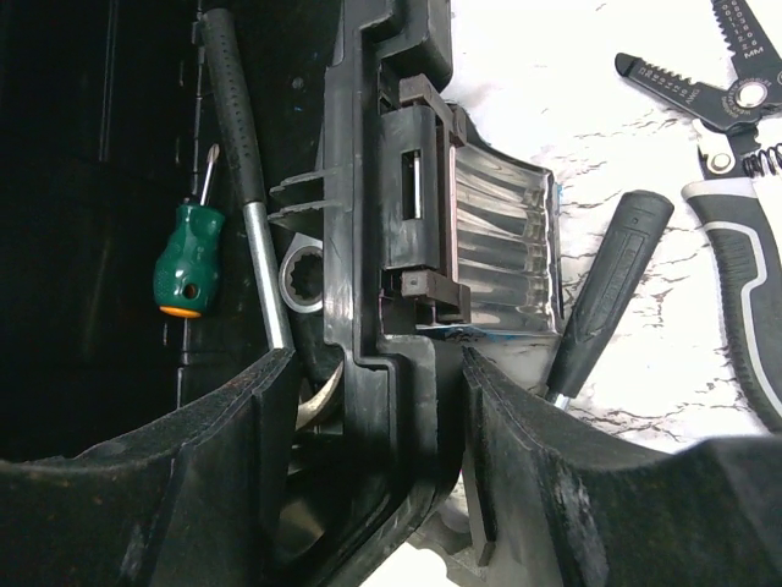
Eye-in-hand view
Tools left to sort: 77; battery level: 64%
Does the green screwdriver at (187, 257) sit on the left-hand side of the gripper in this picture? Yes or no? yes
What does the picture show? A black gripper is at the edge of a black box holding hand tools, with more tools on a white, dark-veined surface beside it.
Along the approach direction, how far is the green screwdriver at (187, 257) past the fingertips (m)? Approximately 0.098 metres.
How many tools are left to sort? There are 77 tools left to sort.
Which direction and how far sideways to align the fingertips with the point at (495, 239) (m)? My estimate is 0.040 metres to the right.
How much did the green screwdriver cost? Can't tell from the photo.
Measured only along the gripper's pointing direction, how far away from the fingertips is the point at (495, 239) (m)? 0.036 metres or so.
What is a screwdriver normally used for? It is used for turning screws to tighten or loosen them.
